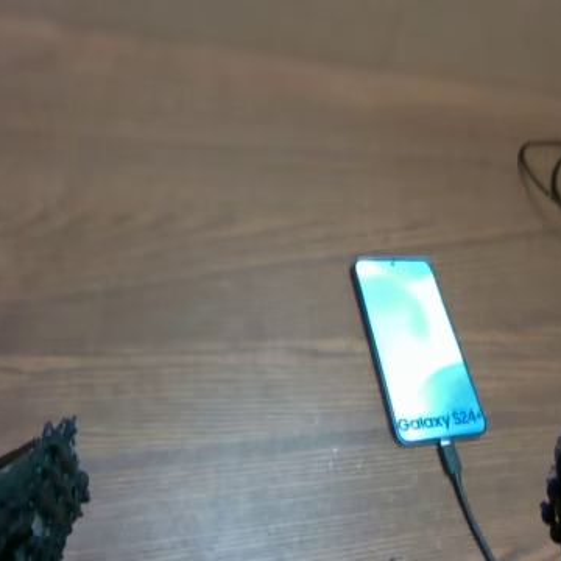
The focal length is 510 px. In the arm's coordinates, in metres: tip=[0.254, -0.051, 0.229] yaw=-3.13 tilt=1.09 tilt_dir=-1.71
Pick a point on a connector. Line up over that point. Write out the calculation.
Connector: at (446, 449)
Where the gripper would land: below the image
Gap right in the image ≈ 0.166 m
Gap up in the image ≈ 0.082 m
Image right, in the arm's axes = (cos(yaw), sin(yaw)) = (cos(-3.13), sin(-3.13)) = (-1.000, -0.012)
Image up, in the arm's axes = (-sin(yaw), cos(yaw)) = (0.012, -1.000)
Move = gap right * image right + gap up * image up = 0.166 * (-1.000, -0.012) + 0.082 * (0.012, -1.000) = (-0.165, -0.084) m
Goal = tip + move = (0.254, -0.051) + (-0.165, -0.084) = (0.089, -0.135) m
Length of the move = sqrt((-0.165)^2 + (-0.084)^2) = 0.185 m
Lined up already (within 0.02 m)? 0.185 >= 0.02, so no
